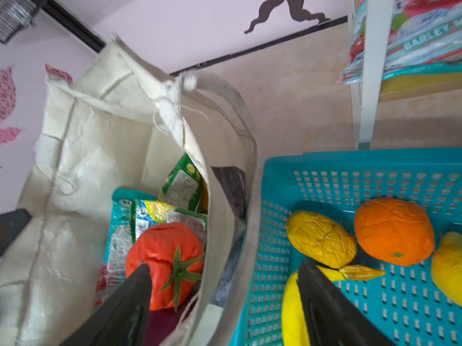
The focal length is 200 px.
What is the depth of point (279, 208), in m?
0.287
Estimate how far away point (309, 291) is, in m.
0.087
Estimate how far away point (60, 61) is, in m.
0.587
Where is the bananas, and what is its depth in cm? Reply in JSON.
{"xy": [293, 313], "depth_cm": 22.5}
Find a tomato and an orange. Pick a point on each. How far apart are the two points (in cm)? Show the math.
Tomato: pixel (163, 255), depth ≈ 19.8 cm
Orange: pixel (393, 229), depth ≈ 20.4 cm
Offset in the image plane ≈ 23.4 cm
Depth offset = 20.4 - 19.8 = 0.6 cm
Total distance = √(offset in the image plane² + depth offset²) = √(23.4² + 0.6²) = 23.4 cm
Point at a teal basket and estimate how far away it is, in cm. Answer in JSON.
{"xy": [410, 180], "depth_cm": 20.1}
